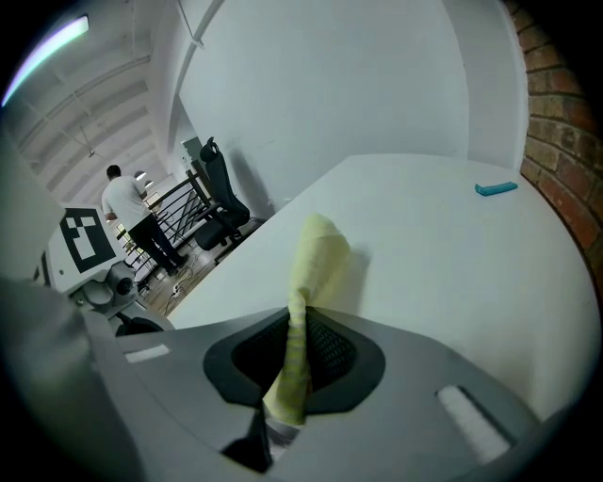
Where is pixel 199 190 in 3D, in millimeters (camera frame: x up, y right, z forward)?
(1103, -2353, 2801)

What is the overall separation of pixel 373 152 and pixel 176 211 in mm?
3702

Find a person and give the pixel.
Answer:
(123, 203)

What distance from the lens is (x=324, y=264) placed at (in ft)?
0.39

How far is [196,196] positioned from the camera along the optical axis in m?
2.95

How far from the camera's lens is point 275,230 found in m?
0.25

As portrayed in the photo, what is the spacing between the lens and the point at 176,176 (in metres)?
3.01

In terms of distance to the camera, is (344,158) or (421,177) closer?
(421,177)

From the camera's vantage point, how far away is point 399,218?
17.3cm

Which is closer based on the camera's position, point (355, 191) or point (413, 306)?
point (413, 306)

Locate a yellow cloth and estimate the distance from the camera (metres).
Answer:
(318, 260), 0.116 metres

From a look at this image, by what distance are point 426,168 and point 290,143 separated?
79.1 centimetres

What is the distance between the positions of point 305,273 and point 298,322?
36 mm

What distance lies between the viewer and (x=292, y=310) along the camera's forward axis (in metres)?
0.09

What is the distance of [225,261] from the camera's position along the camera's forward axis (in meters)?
0.23

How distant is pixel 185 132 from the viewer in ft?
6.75

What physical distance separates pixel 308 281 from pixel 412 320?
91 mm

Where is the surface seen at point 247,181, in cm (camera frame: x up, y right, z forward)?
(61.0, -57.0, 140.9)

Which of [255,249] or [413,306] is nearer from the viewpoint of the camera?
[413,306]
